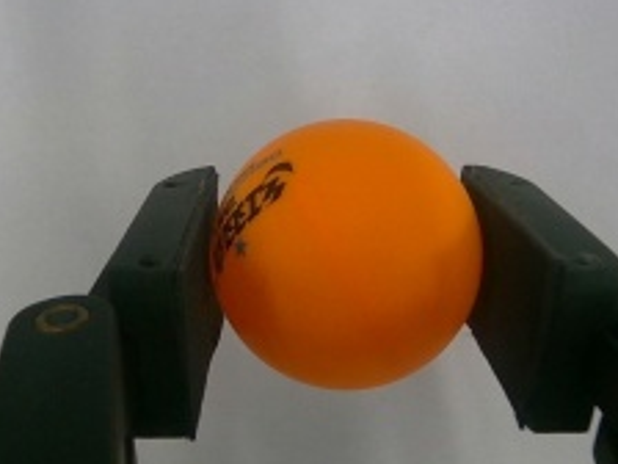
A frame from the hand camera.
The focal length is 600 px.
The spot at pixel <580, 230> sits 0.08 m from the camera.
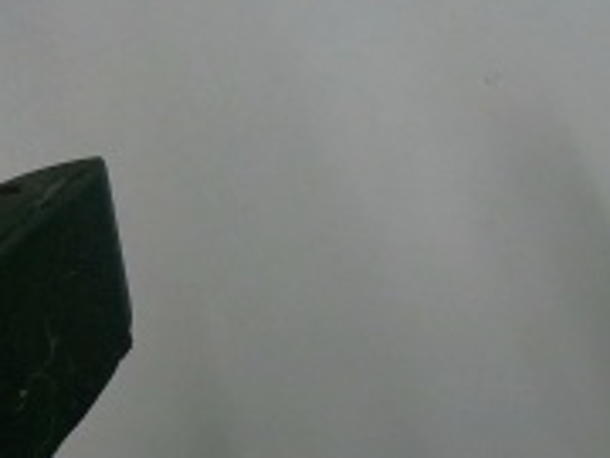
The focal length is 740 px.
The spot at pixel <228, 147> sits 0.19 m from the camera.
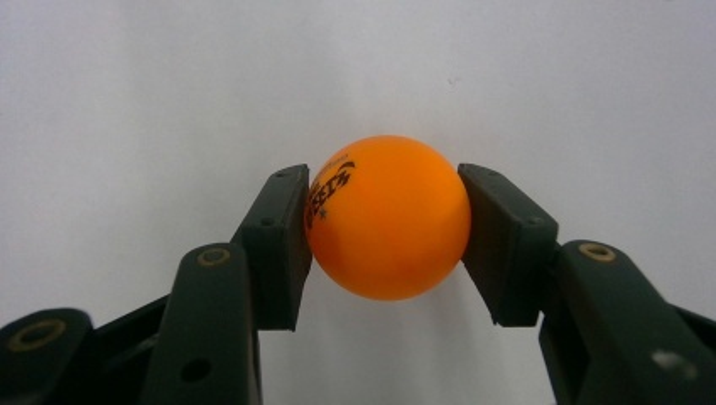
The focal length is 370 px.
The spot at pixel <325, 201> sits 0.08 m from the camera.
